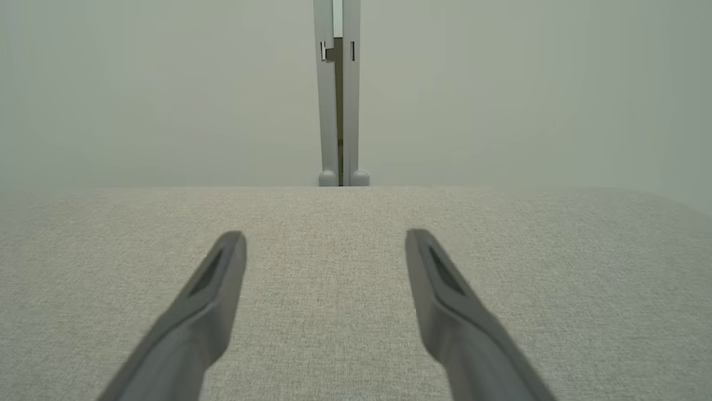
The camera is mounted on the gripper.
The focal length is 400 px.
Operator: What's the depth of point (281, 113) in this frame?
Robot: 839 millimeters
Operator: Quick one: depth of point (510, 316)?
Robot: 297 millimeters
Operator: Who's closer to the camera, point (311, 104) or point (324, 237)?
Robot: point (324, 237)
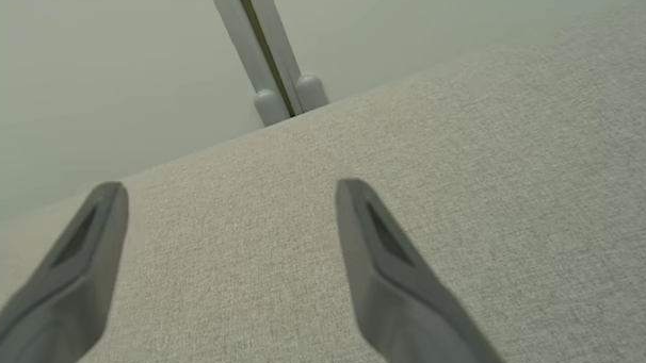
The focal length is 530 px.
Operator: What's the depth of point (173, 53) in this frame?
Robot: 792 millimeters
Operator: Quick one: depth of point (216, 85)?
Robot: 833 millimeters
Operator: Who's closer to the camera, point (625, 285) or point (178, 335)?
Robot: point (625, 285)
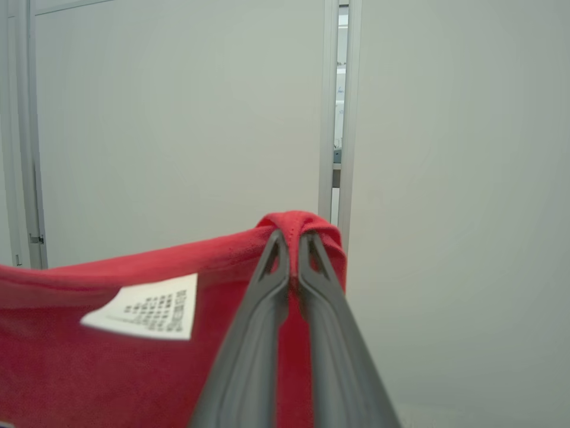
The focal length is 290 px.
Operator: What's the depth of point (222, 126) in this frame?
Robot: 838 millimeters
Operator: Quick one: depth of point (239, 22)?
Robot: 798 millimeters
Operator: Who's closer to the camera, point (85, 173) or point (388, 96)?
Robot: point (388, 96)
